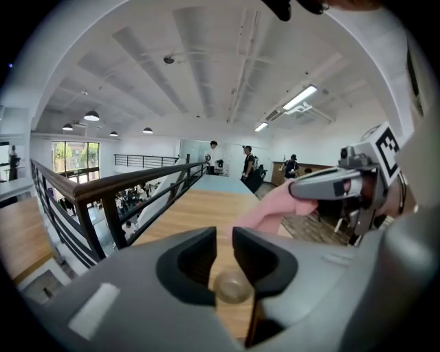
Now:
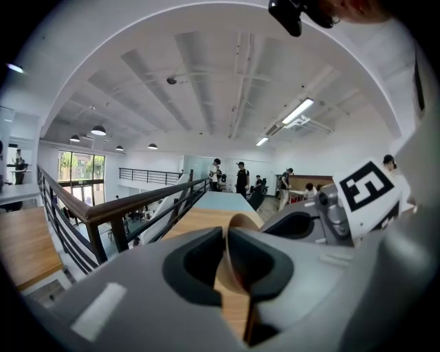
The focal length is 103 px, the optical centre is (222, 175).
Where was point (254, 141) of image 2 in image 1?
[253, 127]
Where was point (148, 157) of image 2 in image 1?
[144, 142]
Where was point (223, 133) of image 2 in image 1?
[221, 116]
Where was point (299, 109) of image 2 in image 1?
[301, 96]
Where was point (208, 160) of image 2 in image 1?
[205, 145]
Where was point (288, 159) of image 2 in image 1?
[287, 147]
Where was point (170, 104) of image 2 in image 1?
[166, 85]
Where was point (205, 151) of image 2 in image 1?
[202, 135]
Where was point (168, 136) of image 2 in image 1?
[164, 120]
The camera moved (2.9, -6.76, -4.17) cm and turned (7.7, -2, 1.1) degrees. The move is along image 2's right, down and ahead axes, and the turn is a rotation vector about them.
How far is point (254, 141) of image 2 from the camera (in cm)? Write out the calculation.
In image 1: (253, 127)
Lens distortion: small
With the camera's turn undone = (253, 127) rotated by (-7.7, 2, -1.1) degrees = (254, 142)
Disparity in y = 142 − 141 = 1 px, too small to triangulate
Depth by eye ≈ 615.4 cm
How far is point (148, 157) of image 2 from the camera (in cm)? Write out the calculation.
In image 1: (144, 142)
Lens distortion: too large to triangulate
Depth by eye ≈ 608.4 cm
